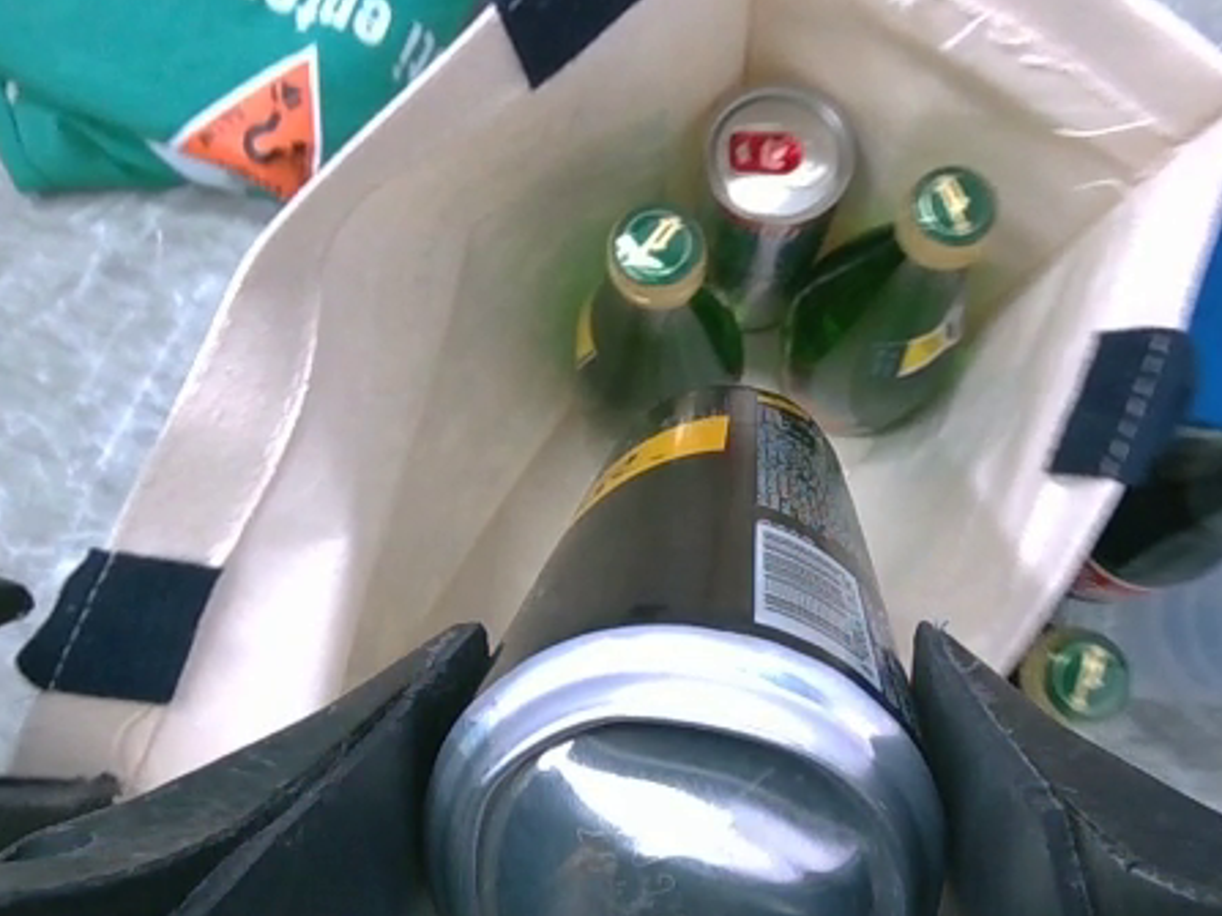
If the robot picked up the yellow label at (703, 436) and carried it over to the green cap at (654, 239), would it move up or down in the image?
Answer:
up
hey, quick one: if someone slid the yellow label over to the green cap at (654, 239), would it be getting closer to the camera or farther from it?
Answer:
farther
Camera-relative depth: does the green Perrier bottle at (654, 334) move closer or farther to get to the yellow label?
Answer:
closer
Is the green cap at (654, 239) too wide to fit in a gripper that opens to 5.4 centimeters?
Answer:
no
